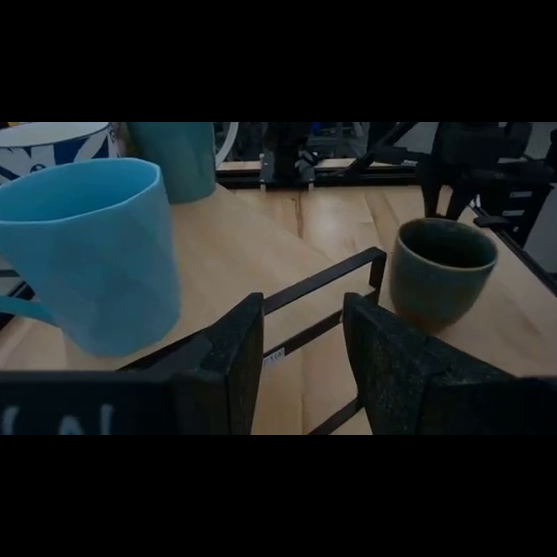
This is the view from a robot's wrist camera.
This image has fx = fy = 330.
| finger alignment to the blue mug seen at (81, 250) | Left by 10 cm, then up by 0 cm |
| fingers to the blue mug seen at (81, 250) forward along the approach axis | 5 cm |
